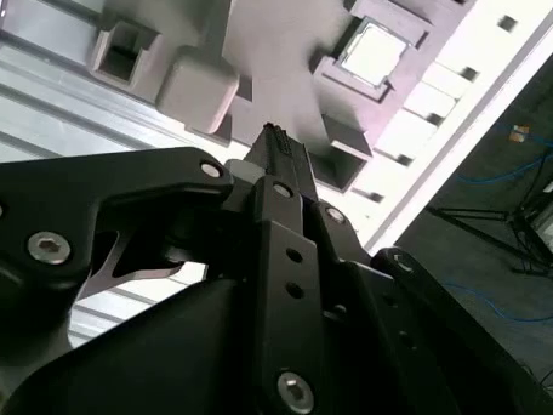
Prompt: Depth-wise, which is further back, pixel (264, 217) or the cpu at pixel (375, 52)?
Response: As for pixel (264, 217) and the cpu at pixel (375, 52), the farther away is the cpu at pixel (375, 52).

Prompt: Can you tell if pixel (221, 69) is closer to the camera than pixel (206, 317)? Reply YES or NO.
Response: NO

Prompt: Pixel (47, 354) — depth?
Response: The estimated depth of pixel (47, 354) from the camera is 72mm.

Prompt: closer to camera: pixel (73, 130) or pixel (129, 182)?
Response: From the camera's viewpoint, the closer of pixel (73, 130) and pixel (129, 182) is pixel (129, 182).

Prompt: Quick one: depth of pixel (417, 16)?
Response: Pixel (417, 16) lies at roughly 311mm from the camera.

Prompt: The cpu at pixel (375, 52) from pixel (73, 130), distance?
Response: The estimated distance from pixel (73, 130) to the cpu at pixel (375, 52) is 230mm.

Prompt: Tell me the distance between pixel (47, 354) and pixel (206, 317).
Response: Measured in 3D, the distance from pixel (47, 354) to pixel (206, 317) is 25mm.

